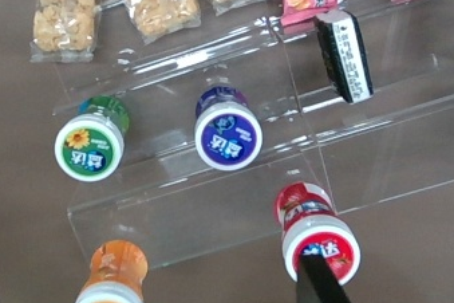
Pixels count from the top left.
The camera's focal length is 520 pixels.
Operator: Suppose something hits the orange bottle seen at (110, 296) on the side next to the red bottle seen at (322, 243). Does the orange bottle seen at (110, 296) move right or left in the image?
a: left
b: right
Robot: a
Operator: Suppose the red bottle seen at (322, 243) stays put and the orange bottle seen at (110, 296) is blown toward it. Would the orange bottle seen at (110, 296) drift to the right in the photo?
a: no
b: yes
Robot: b
